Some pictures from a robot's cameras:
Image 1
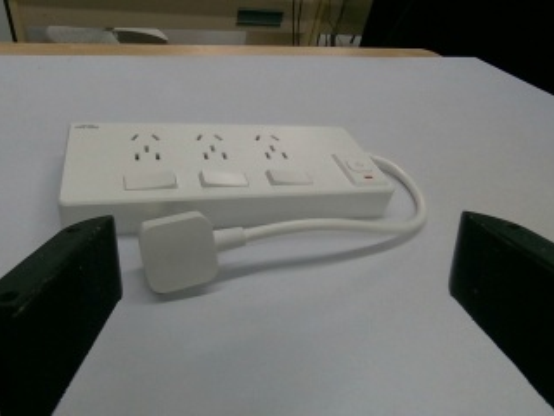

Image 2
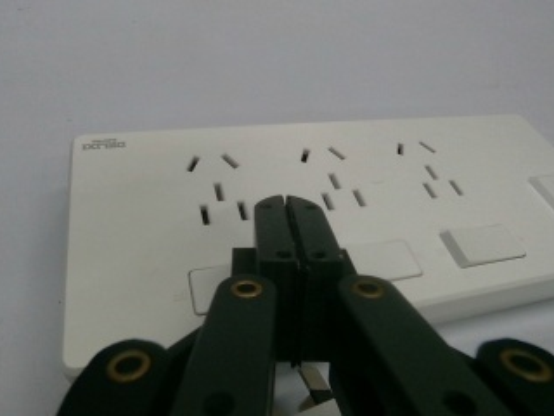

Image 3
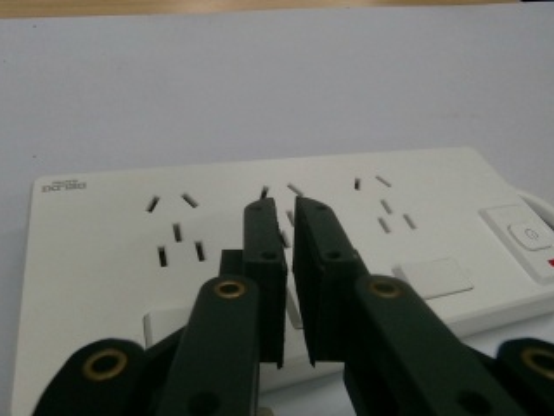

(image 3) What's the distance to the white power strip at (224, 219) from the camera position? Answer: 0.139m
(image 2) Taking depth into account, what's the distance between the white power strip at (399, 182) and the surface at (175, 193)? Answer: 0.085m
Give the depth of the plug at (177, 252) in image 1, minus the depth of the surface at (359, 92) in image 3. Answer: -0.093m
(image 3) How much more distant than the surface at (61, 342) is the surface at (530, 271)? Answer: 0.058m
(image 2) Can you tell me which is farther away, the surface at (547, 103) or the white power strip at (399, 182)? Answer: the surface at (547, 103)
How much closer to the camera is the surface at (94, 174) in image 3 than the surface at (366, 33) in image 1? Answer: 1.432m
